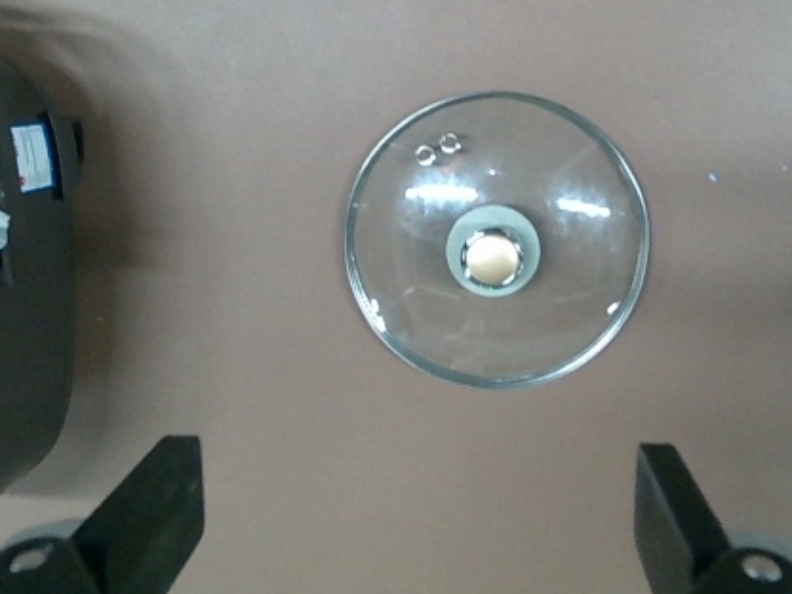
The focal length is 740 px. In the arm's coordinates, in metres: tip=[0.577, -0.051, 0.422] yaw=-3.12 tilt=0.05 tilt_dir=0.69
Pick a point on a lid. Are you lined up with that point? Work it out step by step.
Lid: pixel (495, 216)
Where the gripper would land: (473, 226)
Offset right in the image: about 0.016 m
Offset up in the image: about 0.007 m
Image right, in the arm's axes = (cos(yaw), sin(yaw)) = (cos(-3.12), sin(-3.12)) = (-1.000, -0.022)
Image up, in the arm's axes = (-sin(yaw), cos(yaw)) = (0.022, -1.000)
Move = offset right * image right + offset up * image up = 0.016 * (-1.000, -0.022) + 0.007 * (0.022, -1.000) = (-0.016, -0.007) m
Goal = tip + move = (0.577, -0.051) + (-0.016, -0.007) = (0.561, -0.058) m
Length of the move = sqrt((-0.016)^2 + (-0.007)^2) = 0.017 m
Lined up (within 0.02 m)? 0.017 < 0.02, so yes
